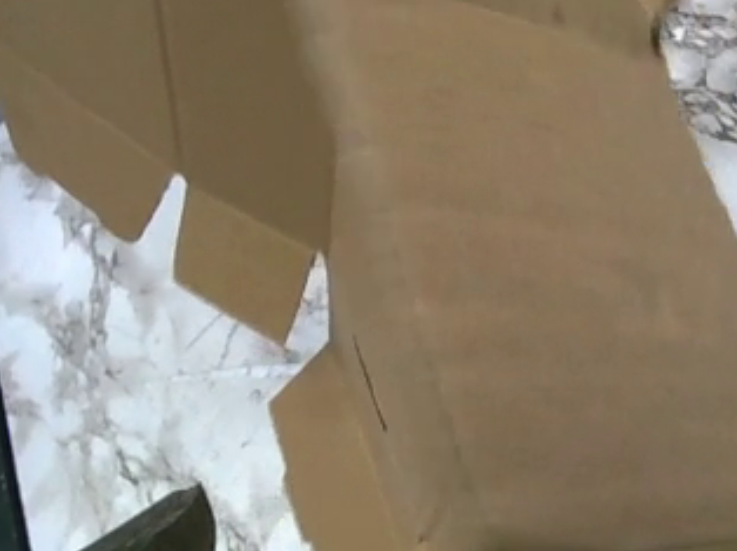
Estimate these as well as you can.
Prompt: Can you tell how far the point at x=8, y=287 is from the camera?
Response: 63.8 cm.

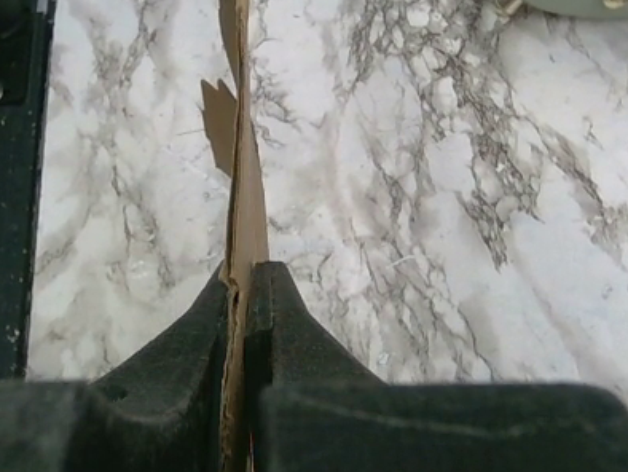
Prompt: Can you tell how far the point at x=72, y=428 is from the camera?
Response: 3.3 cm.

